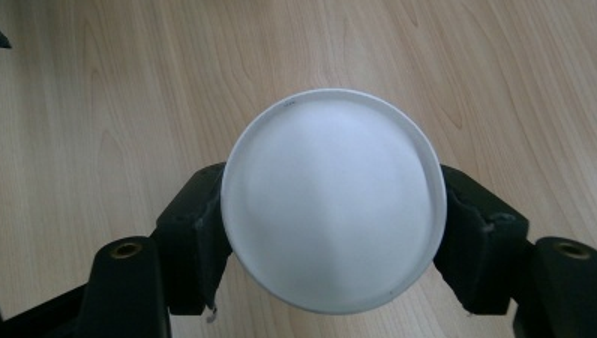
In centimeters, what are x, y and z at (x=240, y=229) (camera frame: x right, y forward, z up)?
(-1.3, 7.5, -1.4)

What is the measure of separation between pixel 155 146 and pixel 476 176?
262 mm

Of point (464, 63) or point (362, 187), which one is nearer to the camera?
point (362, 187)

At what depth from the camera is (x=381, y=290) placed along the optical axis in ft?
0.235

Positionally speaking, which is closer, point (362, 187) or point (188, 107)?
point (362, 187)

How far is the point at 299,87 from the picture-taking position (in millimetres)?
276

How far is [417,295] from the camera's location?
0.244 m

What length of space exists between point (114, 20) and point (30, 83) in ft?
0.299

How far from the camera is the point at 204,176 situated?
0.285 ft

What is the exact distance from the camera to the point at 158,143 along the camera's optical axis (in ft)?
0.889

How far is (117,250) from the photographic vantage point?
6.5 cm

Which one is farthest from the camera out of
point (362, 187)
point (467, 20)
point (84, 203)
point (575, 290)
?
point (467, 20)

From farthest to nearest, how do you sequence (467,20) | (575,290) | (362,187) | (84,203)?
(467,20) → (84,203) → (362,187) → (575,290)

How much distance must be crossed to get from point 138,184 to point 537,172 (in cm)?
32.2

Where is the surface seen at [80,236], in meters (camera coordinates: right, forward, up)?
(-0.174, 0.259, -0.054)

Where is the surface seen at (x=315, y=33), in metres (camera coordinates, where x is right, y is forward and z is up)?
(0.015, 0.285, 0.119)

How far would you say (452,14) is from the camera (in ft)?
0.937

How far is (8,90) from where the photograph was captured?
11.16 inches

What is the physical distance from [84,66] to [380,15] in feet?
0.869

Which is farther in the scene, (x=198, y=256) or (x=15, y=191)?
(x=15, y=191)

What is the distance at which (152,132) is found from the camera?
0.895ft

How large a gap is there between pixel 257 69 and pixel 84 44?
15.8 centimetres

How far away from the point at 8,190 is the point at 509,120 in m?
0.417
